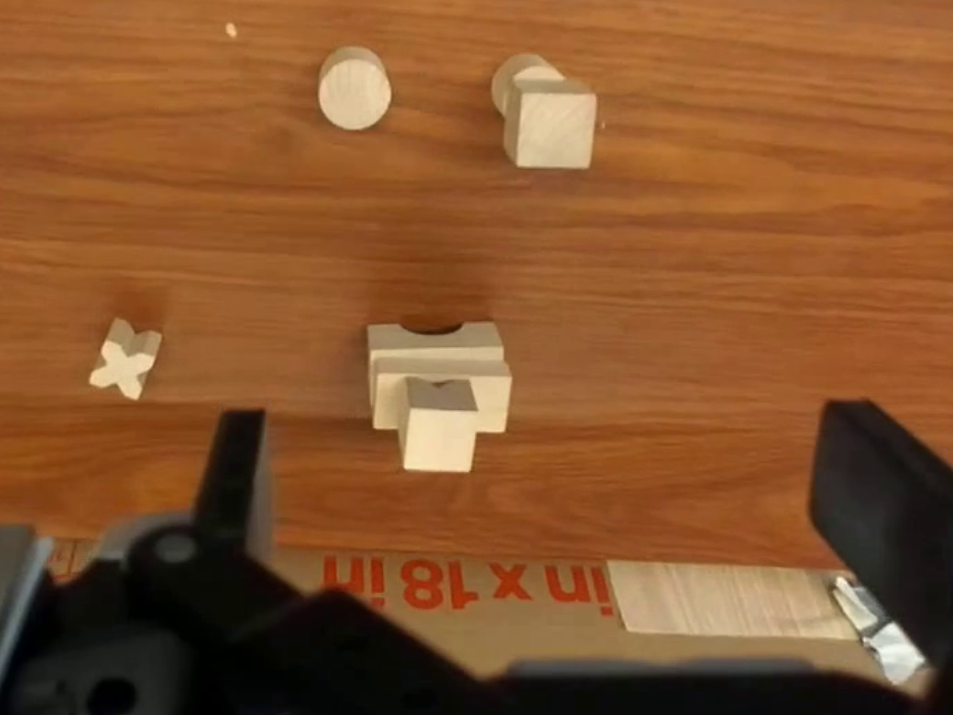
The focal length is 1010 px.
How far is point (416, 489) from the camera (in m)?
0.530
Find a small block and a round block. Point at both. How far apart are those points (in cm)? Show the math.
Small block: at (549, 111), depth ≈ 38.4 cm
Round block: at (354, 94), depth ≈ 41.0 cm
Gap in the image plane ≈ 7.6 cm
Depth gap = 41.0 - 38.4 = 2.6 cm
Distance = sqrt(gap in the image plane^2 + depth gap^2) = sqrt(7.6^2 + 2.6^2) = 8.0 cm
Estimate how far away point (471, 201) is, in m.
0.463
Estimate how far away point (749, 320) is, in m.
0.493
